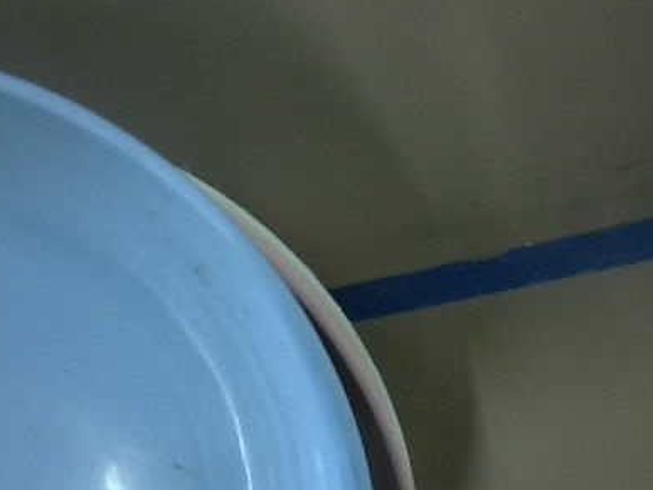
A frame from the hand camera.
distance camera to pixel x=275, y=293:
17.4 cm
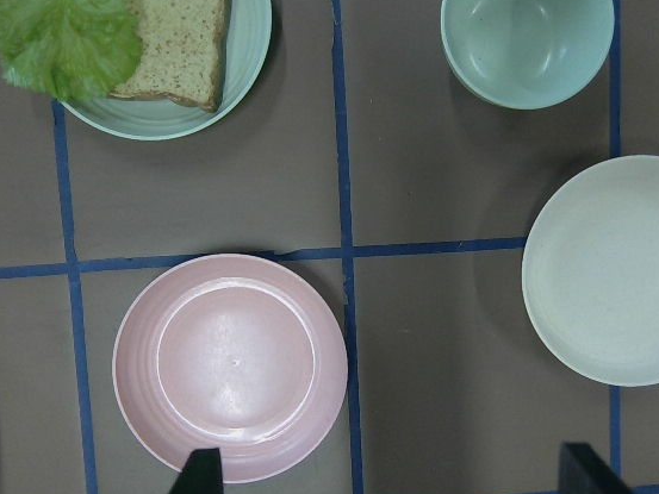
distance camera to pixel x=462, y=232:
49.3 cm
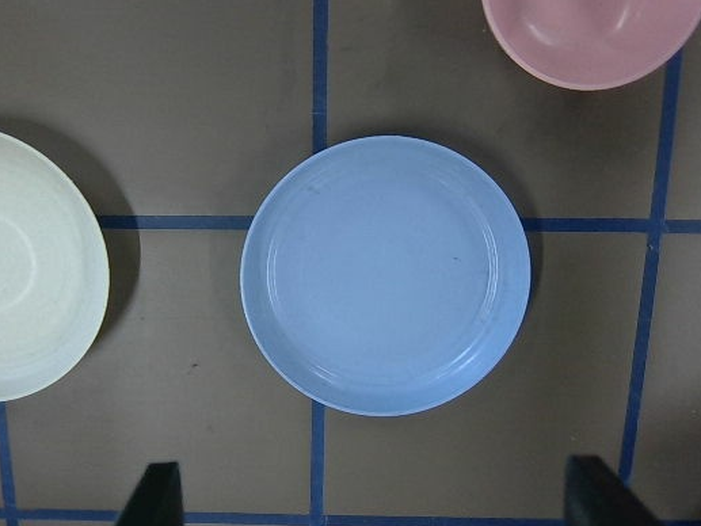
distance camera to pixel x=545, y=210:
45.6 cm
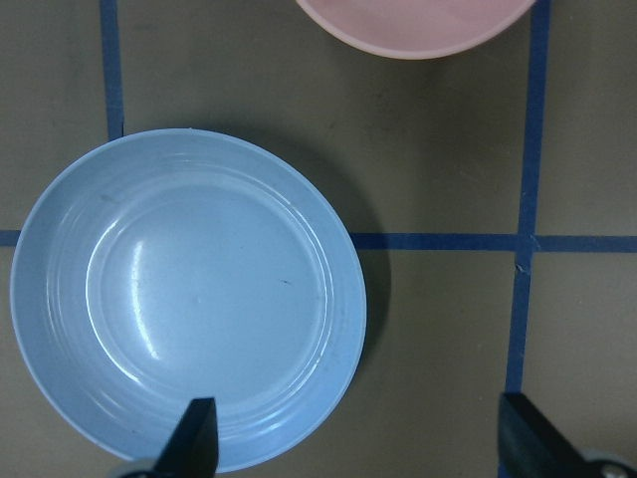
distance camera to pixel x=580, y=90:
25.7 cm
